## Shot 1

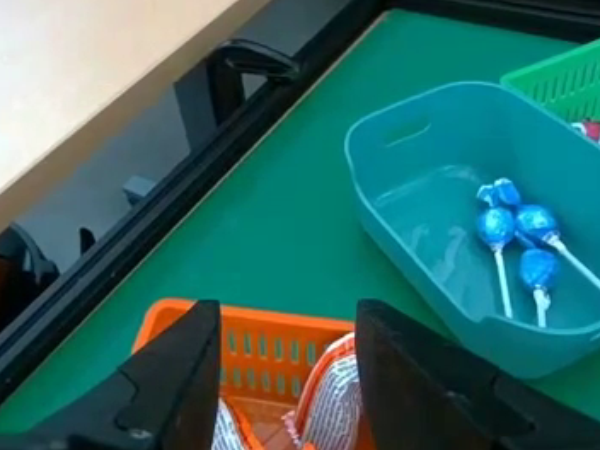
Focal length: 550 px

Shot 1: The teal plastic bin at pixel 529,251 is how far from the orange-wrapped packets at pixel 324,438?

approx. 5.9 inches

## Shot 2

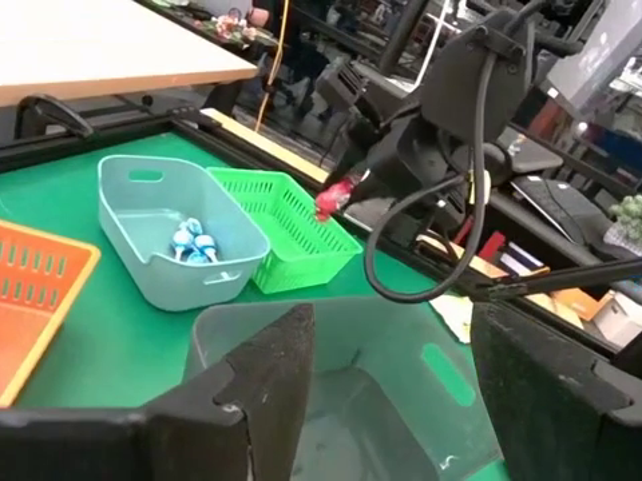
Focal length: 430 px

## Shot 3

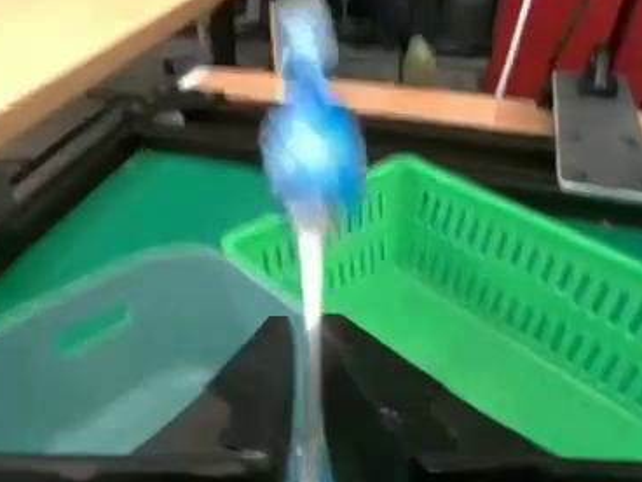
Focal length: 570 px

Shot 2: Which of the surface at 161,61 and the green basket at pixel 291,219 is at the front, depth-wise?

the green basket at pixel 291,219

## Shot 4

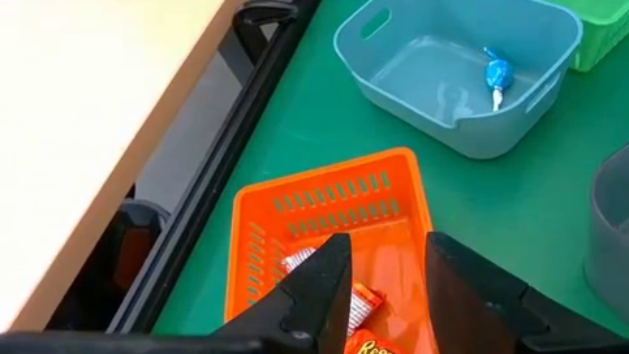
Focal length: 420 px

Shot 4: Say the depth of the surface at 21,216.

approx. 15.4 inches

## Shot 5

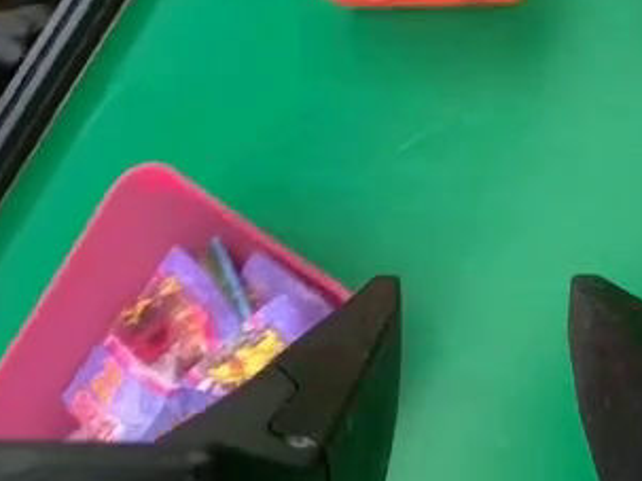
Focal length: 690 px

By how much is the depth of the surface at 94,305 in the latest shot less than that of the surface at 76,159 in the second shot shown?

6.0 inches

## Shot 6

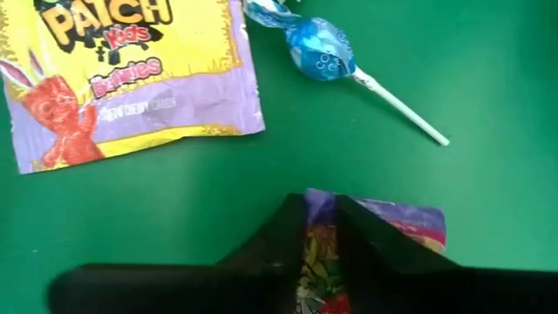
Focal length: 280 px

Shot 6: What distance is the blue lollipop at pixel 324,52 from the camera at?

approx. 3.6 inches

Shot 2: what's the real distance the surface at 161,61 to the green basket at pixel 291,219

approx. 18.6 inches

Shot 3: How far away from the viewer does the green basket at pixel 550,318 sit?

approx. 9.8 inches

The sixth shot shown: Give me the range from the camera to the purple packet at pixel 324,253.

approx. 3.8 inches

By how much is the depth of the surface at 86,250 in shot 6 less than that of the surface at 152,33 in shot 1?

15.0 inches

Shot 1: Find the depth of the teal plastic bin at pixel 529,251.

approx. 11.8 inches

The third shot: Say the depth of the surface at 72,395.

approx. 7.9 inches

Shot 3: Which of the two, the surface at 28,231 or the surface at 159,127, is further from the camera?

the surface at 159,127

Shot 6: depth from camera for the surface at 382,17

approx. 4.2 inches

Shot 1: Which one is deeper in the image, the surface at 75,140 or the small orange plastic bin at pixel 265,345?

the surface at 75,140

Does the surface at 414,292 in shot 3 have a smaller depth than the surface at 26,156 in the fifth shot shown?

yep

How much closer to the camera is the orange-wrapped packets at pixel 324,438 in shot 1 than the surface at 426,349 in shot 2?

4.8 inches

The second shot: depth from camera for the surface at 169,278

approx. 12.6 inches

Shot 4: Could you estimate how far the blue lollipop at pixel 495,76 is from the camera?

approx. 11.7 inches

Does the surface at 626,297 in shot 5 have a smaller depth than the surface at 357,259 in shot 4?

yep

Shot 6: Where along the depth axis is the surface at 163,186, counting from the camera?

approx. 3.7 inches

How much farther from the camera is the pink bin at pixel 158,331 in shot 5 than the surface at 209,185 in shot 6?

8.1 inches

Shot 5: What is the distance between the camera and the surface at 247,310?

approx. 11.6 inches

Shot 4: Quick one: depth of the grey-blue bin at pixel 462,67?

approx. 13.1 inches

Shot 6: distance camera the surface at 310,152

approx. 4.0 inches

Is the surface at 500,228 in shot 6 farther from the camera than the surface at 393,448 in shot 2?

nope

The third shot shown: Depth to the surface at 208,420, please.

approx. 2.5 inches

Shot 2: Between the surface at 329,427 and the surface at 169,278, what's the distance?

approx. 6.3 inches

